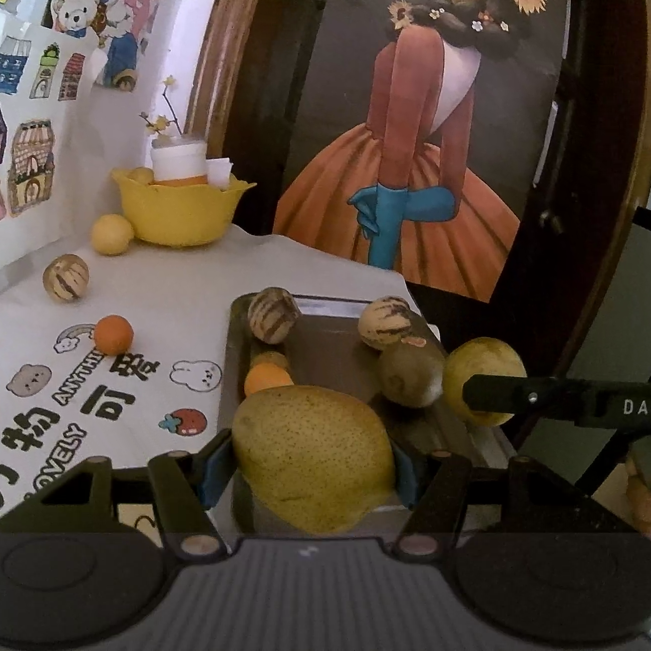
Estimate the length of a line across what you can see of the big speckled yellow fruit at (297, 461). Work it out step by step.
Real span ≈ 5.2 cm
Edge pixels: (243, 473), (389, 443)
Span in the image = √((389 − 243)² + (473 − 443)²) = 149 px
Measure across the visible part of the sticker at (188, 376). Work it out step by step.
Real span ≈ 4.1 cm
Edge pixels: (169, 376), (222, 376)
Span in the image = 222 − 169 = 53 px
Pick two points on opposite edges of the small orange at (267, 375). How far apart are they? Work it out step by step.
Real span ≈ 2.9 cm
Edge pixels: (244, 382), (286, 371)
Span in the image = √((286 − 244)² + (382 − 371)²) = 43 px
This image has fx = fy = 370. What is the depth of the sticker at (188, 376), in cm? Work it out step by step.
Distance from the camera = focal length × real span ÷ span in the image = 370 × 4.1 ÷ 53 = 28.6 cm
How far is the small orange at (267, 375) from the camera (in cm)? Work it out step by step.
Distance from the camera = focal length × real span ÷ span in the image = 370 × 2.9 ÷ 43 = 25.0 cm
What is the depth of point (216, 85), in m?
0.50
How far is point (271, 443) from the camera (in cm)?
11.8
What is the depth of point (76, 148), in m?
0.35
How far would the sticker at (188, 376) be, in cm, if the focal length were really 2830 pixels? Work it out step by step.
Distance from the camera = focal length × real span ÷ span in the image = 2830 × 4.1 ÷ 53 = 218.9 cm
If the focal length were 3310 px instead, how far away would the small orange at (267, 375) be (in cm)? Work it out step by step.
Distance from the camera = focal length × real span ÷ span in the image = 3310 × 2.9 ÷ 43 = 223.2 cm
